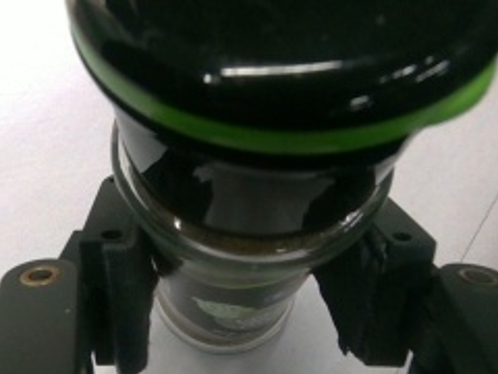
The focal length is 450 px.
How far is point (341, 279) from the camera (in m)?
0.071
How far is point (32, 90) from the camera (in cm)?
16.5
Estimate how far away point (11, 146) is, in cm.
15.5
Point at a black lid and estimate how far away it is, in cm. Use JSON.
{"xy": [283, 77], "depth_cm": 2.9}
